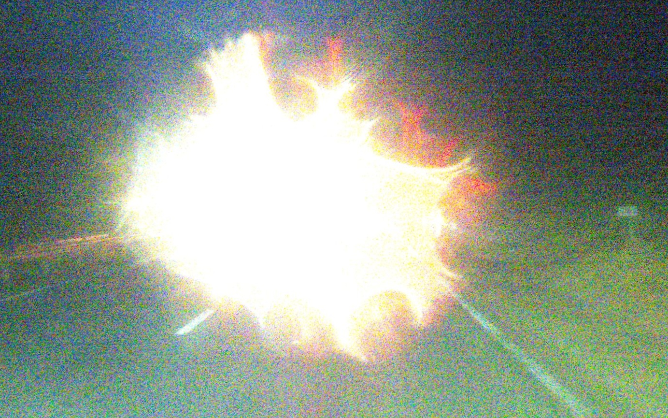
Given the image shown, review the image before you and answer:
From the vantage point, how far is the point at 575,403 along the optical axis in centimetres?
1270

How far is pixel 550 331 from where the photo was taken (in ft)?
57.9

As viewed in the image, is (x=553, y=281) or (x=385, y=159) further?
(x=385, y=159)

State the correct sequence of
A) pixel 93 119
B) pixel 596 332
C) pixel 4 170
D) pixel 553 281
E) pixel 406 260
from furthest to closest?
1. pixel 93 119
2. pixel 4 170
3. pixel 406 260
4. pixel 553 281
5. pixel 596 332

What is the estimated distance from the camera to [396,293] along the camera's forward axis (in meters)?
34.4

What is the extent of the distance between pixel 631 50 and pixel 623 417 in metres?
28.2

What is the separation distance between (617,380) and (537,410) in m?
0.93

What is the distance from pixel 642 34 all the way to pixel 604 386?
89.3 ft

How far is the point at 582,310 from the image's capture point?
2108 centimetres

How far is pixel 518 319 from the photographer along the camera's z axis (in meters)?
19.8

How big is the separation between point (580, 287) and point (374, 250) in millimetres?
10635

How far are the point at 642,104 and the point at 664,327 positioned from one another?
71.2ft

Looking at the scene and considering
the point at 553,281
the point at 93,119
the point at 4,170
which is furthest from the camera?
the point at 93,119

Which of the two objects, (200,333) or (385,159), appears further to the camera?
(385,159)

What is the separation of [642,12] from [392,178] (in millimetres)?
8829

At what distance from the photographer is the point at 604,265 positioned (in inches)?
1023

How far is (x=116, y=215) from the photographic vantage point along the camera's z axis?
6101 cm

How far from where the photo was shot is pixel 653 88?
126 ft

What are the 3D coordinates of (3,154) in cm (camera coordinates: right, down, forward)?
(-875, -144, 4408)

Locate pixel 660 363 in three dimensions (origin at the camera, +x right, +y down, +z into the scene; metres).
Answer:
(2.79, 1.31, 14.11)

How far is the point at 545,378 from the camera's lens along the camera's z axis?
14.7 metres

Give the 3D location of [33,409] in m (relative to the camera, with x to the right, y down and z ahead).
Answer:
(-2.19, 1.45, 12.08)
